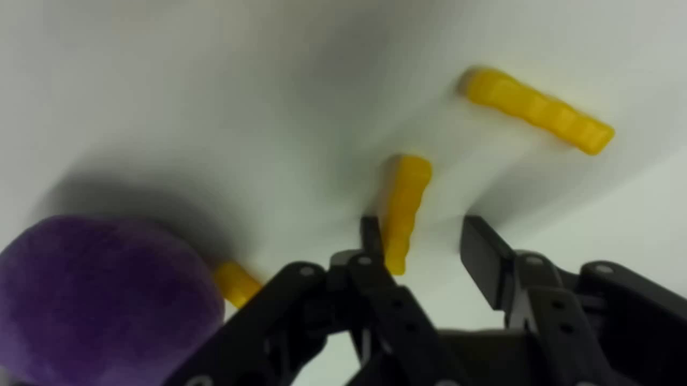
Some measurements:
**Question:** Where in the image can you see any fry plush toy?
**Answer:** <407, 209>

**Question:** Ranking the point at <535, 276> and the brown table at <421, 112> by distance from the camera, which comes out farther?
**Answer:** Not in the image

